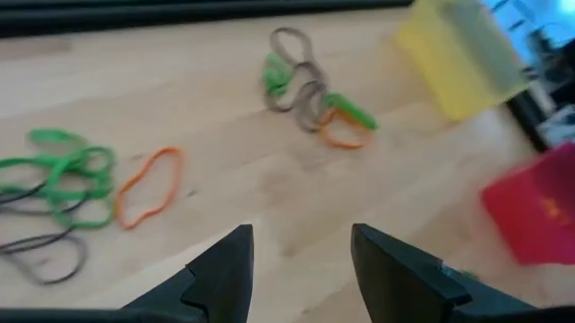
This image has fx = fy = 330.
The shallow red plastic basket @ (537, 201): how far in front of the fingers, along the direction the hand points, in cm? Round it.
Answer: 26 cm or so.
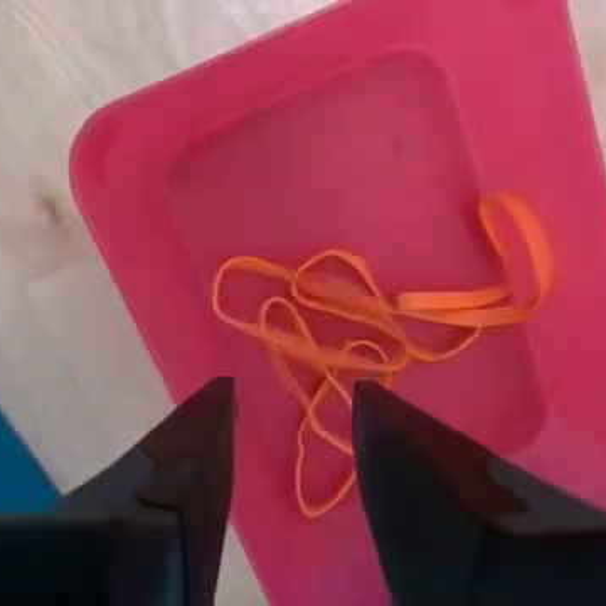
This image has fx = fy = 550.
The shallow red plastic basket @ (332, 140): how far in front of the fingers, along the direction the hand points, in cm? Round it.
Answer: 11 cm or so.
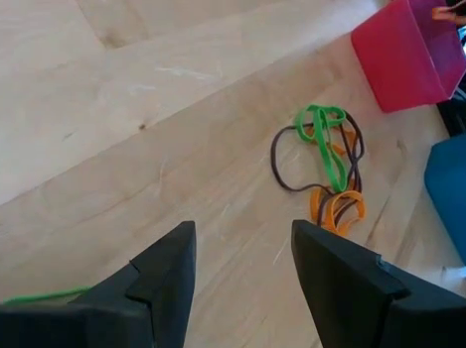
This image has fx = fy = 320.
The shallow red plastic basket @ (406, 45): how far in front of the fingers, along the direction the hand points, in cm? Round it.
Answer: 28 cm or so.
